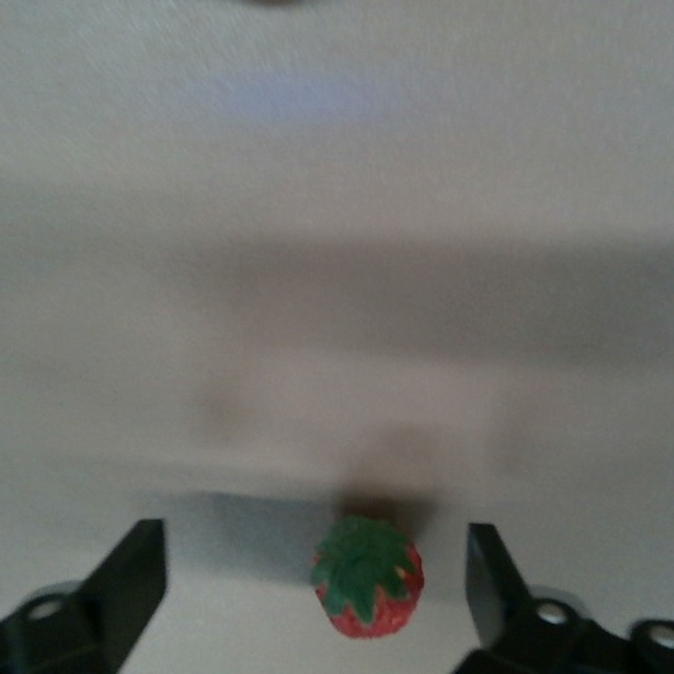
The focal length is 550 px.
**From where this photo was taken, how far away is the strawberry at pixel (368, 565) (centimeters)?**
14.1 cm

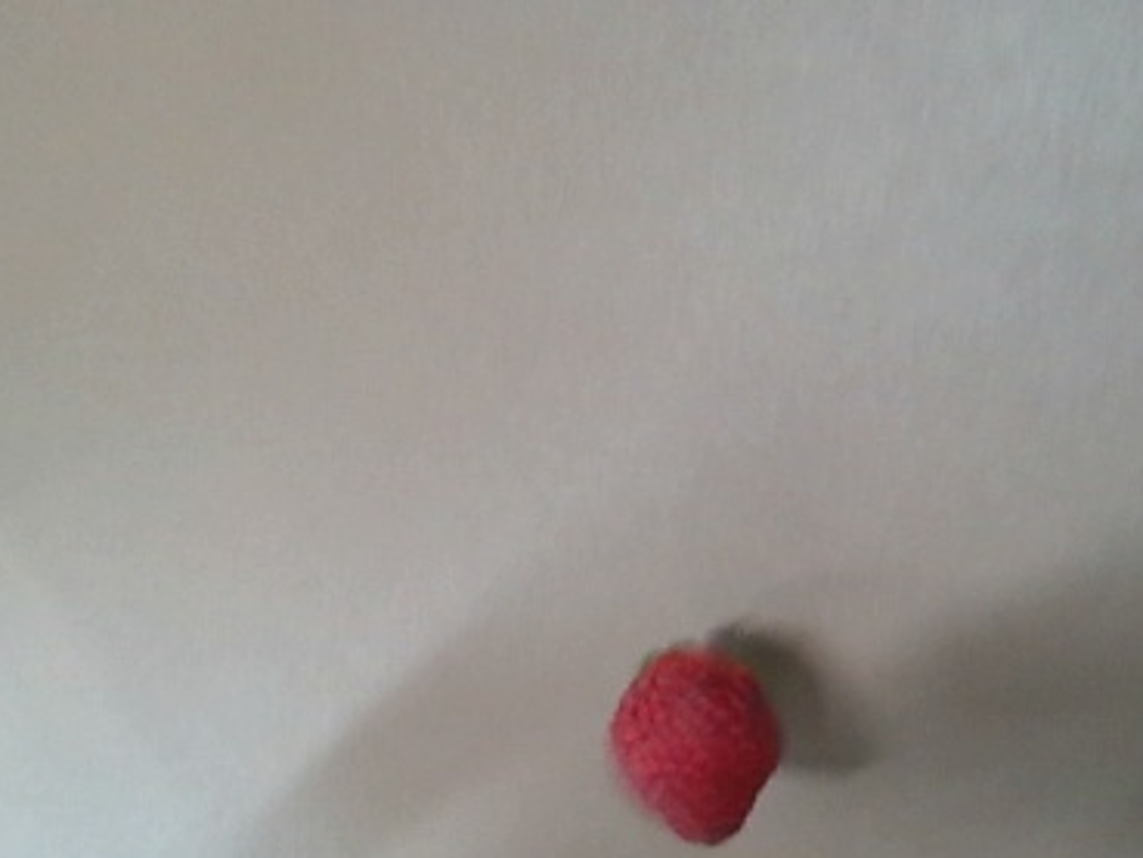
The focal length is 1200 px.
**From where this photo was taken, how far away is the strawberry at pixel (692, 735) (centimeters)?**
22.0 cm

